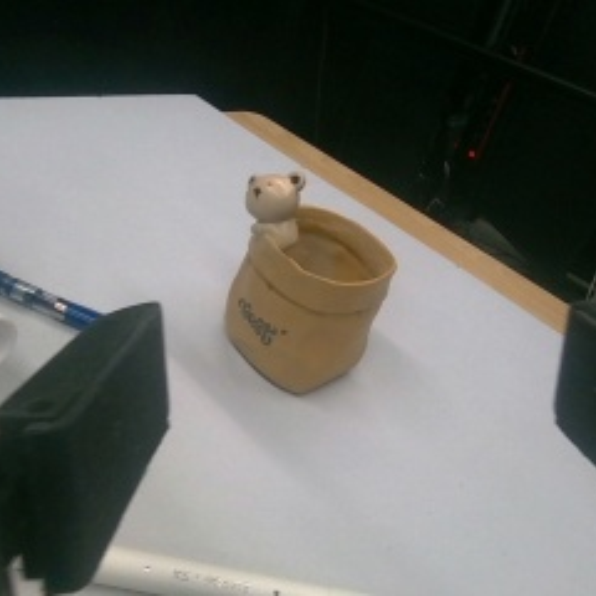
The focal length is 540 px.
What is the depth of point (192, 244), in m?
0.394
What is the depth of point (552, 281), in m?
1.804
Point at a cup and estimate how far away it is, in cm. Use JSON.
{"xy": [311, 309], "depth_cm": 26.1}
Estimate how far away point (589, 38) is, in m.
1.711
